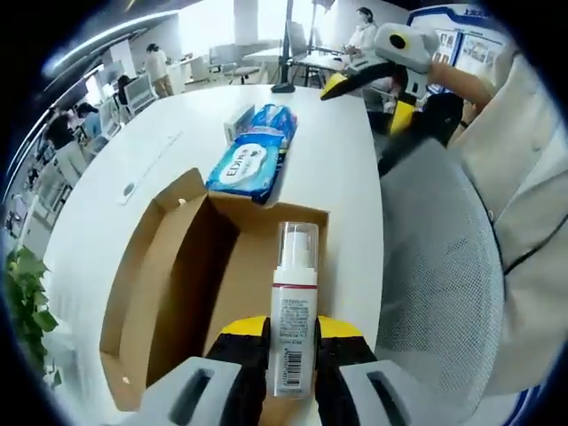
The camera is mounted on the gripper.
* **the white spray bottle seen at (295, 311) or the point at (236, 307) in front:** white spray bottle seen at (295, 311)
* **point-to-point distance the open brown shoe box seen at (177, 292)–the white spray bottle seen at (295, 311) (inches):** 6
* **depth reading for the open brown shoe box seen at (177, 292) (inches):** 7
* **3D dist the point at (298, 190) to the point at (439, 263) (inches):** 11
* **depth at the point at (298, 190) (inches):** 13
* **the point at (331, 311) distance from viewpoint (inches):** 9
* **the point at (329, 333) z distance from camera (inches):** 3
